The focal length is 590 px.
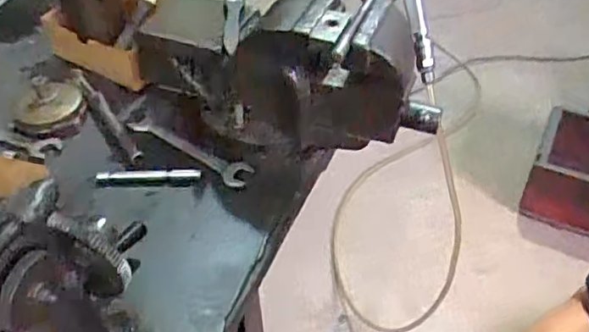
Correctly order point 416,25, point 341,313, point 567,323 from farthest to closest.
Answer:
point 341,313
point 416,25
point 567,323

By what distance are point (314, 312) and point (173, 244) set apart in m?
0.700

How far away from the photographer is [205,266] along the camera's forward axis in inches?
21.49

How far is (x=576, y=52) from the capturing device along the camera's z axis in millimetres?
2382

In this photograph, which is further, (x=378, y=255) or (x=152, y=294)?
(x=378, y=255)

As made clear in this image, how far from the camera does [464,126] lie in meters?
1.665

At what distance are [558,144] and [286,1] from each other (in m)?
1.018

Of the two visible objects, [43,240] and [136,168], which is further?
[136,168]

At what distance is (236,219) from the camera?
23.35 inches

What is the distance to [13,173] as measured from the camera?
58.1cm

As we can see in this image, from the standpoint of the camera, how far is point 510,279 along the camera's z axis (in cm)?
126.6

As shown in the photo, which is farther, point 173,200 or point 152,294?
point 173,200

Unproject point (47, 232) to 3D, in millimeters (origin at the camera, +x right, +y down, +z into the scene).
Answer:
(-159, 43, 380)

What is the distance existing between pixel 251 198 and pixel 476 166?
1219 mm

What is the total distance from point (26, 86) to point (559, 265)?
1.083 m

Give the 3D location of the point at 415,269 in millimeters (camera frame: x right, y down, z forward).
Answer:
(255, 219, 1241)

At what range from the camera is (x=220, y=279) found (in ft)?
1.759

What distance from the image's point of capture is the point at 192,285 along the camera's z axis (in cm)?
52.9

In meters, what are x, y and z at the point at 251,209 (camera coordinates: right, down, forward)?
(-0.045, 0.045, 0.611)

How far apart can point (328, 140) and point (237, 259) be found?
7.21 inches

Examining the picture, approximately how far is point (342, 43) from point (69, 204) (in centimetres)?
31.3

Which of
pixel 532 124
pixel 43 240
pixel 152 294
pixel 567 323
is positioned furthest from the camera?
pixel 532 124

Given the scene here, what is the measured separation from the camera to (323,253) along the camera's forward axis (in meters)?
1.401
